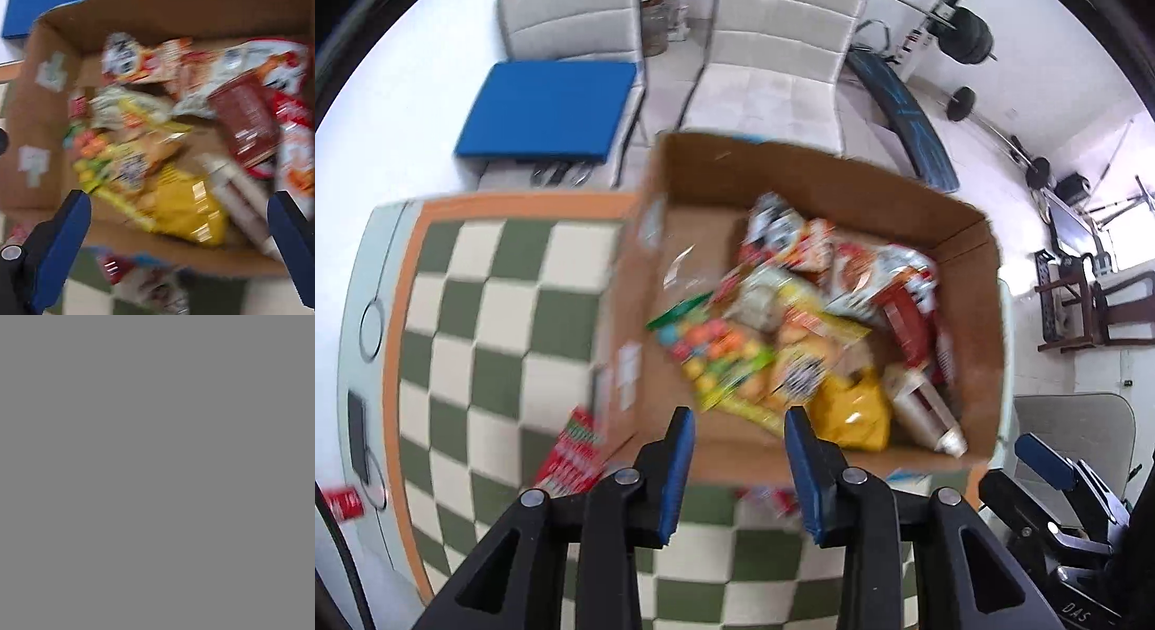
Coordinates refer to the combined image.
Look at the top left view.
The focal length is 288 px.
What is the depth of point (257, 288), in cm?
24.9
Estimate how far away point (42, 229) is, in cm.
8.6
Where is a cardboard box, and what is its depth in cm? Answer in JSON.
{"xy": [180, 8], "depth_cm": 29.5}
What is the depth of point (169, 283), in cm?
26.8
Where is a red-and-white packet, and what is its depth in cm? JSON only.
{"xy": [296, 157], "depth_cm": 22.9}
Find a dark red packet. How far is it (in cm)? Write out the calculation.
Location: (245, 124)
Endpoints: (223, 132), (272, 110)
Size in the image = √((272 - 223)² + (132 - 110)²) = 54 px
Actual size ≈ 5.1 cm
Distance = focal length · actual size / size in the image = 288 · 5.1 / 54 = 27.2 cm
